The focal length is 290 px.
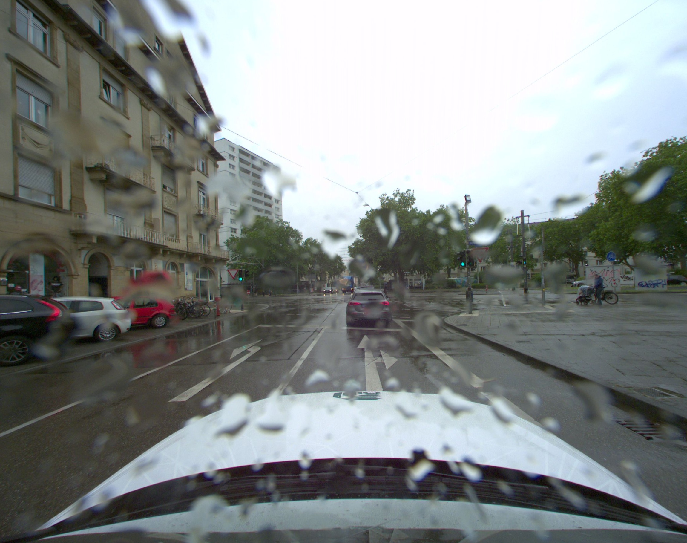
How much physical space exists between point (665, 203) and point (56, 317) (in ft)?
205

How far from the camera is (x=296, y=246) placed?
76.6 m

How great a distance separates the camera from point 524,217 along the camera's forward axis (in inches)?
1024

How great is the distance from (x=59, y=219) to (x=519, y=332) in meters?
20.3

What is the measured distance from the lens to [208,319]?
16567mm

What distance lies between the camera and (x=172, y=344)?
42.8ft

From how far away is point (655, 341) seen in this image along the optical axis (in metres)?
5.75

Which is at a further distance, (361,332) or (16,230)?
(16,230)

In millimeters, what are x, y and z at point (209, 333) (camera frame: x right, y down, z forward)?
(-8101, 3715, 17692)

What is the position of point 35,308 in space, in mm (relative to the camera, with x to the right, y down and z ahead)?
(-7611, 922, 7406)

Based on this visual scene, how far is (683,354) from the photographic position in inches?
187

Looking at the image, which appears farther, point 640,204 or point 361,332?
point 640,204

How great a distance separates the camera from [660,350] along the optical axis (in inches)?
199

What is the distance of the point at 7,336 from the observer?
23.7 ft

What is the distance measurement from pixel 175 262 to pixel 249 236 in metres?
55.0

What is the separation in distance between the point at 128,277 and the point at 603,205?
8319cm

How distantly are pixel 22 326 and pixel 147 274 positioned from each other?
14.3 meters

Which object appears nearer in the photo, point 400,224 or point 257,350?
point 257,350

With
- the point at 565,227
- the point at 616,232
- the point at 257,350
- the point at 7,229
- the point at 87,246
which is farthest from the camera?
the point at 565,227

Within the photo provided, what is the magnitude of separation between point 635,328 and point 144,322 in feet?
55.1

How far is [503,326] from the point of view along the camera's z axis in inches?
348

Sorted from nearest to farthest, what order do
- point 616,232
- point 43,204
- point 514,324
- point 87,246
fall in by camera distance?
point 514,324
point 43,204
point 87,246
point 616,232

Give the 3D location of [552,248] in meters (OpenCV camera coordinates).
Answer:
(50.15, -5.35, 67.97)
